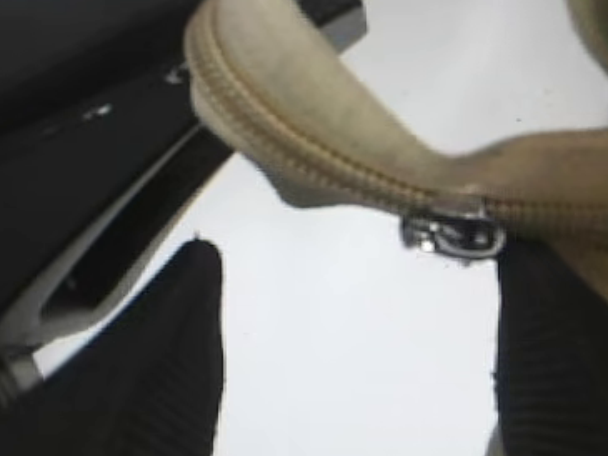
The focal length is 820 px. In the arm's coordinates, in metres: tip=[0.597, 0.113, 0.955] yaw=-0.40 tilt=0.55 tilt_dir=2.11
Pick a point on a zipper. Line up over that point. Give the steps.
Zipper: pixel (332, 152)
Spot straight below the gripper: (580, 150)
Gap right in the picture ~ 0.003 m
Gap up in the picture ~ 0.024 m
Picture right, in the arm's axes = (cos(yaw), sin(yaw)) = (cos(-0.40), sin(-0.40)) = (0.921, -0.389)
Picture up, in the arm's axes = (-sin(yaw), cos(yaw)) = (0.389, 0.921)
Move = gap right * picture right + gap up * picture up = 0.003 * (0.921, -0.389) + 0.024 * (0.389, 0.921) = (0.012, 0.021) m
Goal = tip + move = (0.597, 0.113) + (0.012, 0.021) = (0.609, 0.134) m
Length of the move = sqrt(0.012**2 + 0.021**2) = 0.024 m
Lined up to begin with (within 0.02 m)? 0.024 >= 0.02, so no
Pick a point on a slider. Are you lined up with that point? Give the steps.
Slider: pixel (453, 233)
Spot straight below the gripper: (580, 150)
Gap right in the picture ~ 0.017 m (as if seen from straight overhead; perspective puts the point's pixel left of the landing spot)
Gap up in the picture ~ 0.014 m (as if seen from straight overhead; perspective puts the point's pixel below the landing spot)
Picture right, in the arm's axes = (cos(yaw), sin(yaw)) = (cos(-0.40), sin(-0.40)) = (0.921, -0.389)
Picture up, in the arm's axes = (-sin(yaw), cos(yaw)) = (0.389, 0.921)
Move = gap right * picture right + gap up * picture up = 0.017 * (0.921, -0.389) + 0.014 * (0.389, 0.921) = (0.021, 0.006) m
Goal = tip + move = (0.597, 0.113) + (0.021, 0.006) = (0.618, 0.119) m
Length of the move = sqrt(0.021**2 + 0.006**2) = 0.022 m
Lined up (within 0.02 m)? 0.022 >= 0.02, so no
